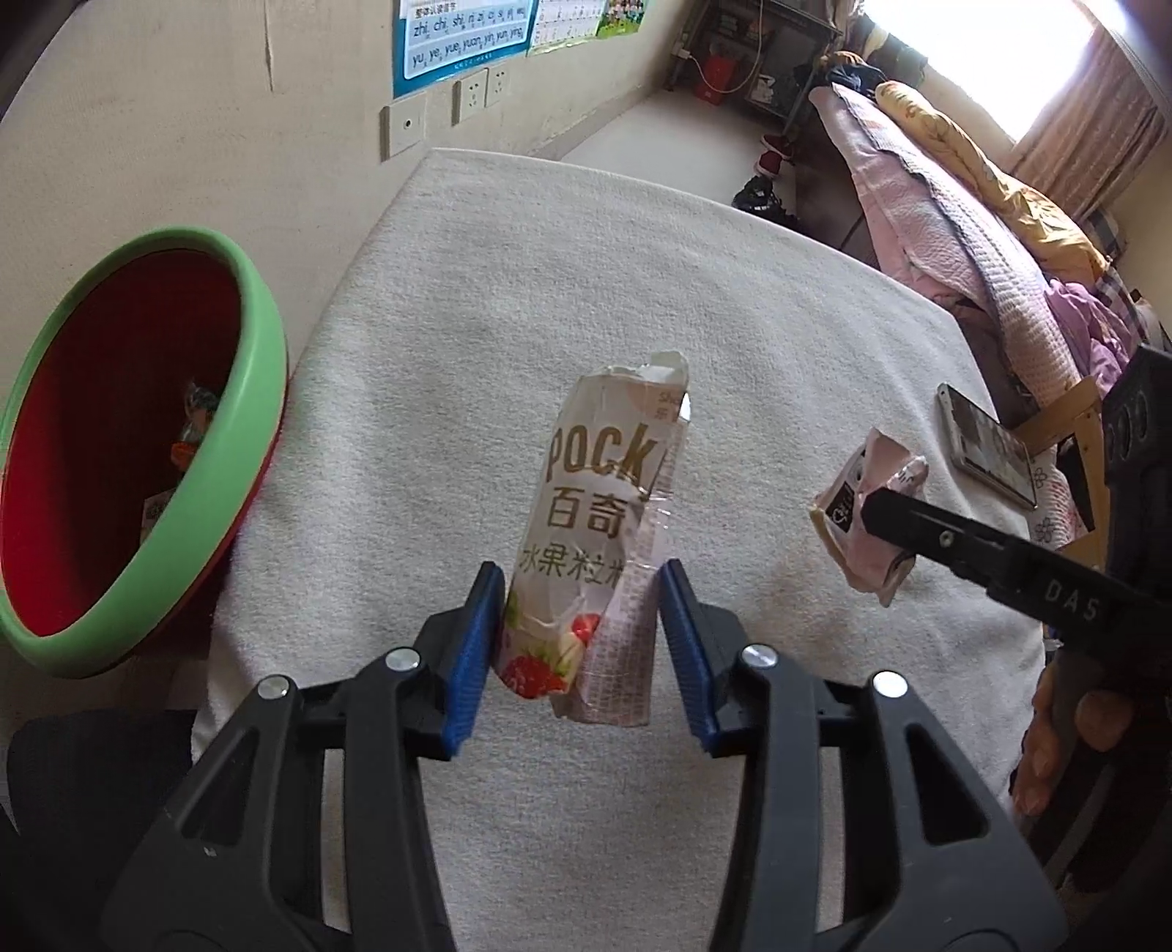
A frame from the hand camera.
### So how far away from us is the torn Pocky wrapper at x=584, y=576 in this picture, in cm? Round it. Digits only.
10

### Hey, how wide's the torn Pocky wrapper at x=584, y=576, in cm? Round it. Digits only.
3

